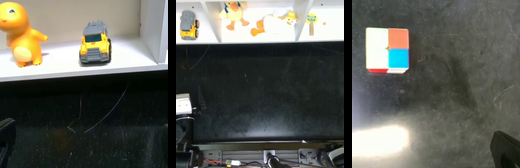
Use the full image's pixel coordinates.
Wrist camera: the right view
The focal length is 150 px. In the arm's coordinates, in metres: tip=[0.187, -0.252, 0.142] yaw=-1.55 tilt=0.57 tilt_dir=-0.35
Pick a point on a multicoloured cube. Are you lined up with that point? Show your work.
Multicoloured cube: at (387, 49)
Going straight down, the gripper lands at: (399, 108)
Gap right in the image ≈ -0.020 m
Gap up in the image ≈ 0.076 m
Image right, in the arm's axes = (cos(yaw), sin(yaw)) = (cos(-1.55), sin(-1.55)) = (0.021, -1.000)
Image up, in the arm's axes = (-sin(yaw), cos(yaw)) = (1.000, 0.021)
Move = gap right · image right + gap up · image up = -0.020 · (0.021, -1.000) + 0.076 · (1.000, 0.021) = (0.076, 0.022) m
Target = tip + move = (0.187, -0.252) + (0.076, 0.022) = (0.263, -0.230) m
Distance to move = √(0.076² + 0.022²) = 0.079 m
Lined up (within 0.02 m)? 0.079 ≥ 0.02, so no
